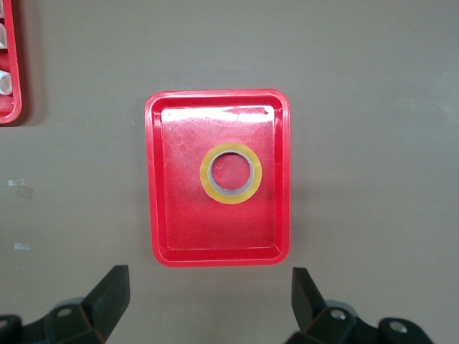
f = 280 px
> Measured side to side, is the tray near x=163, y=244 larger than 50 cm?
No
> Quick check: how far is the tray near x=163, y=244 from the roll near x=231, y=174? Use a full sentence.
The real-world distance between the tray near x=163, y=244 and the roll near x=231, y=174 is approximately 19.1 cm.
